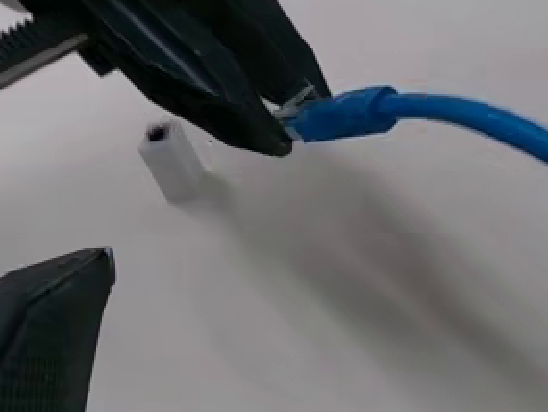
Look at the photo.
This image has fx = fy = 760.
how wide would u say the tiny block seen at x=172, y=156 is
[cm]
2.2 centimeters
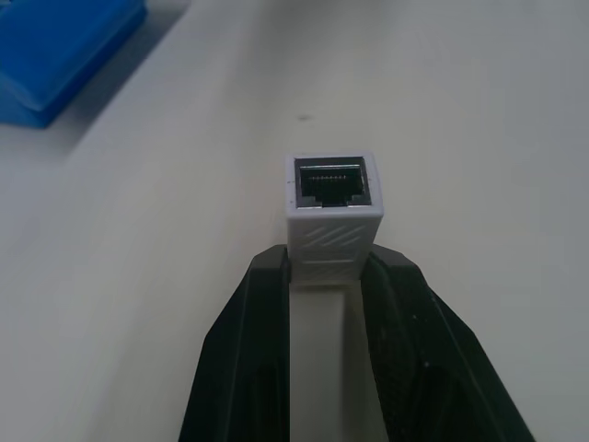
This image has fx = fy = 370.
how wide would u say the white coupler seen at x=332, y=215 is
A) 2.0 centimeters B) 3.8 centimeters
A
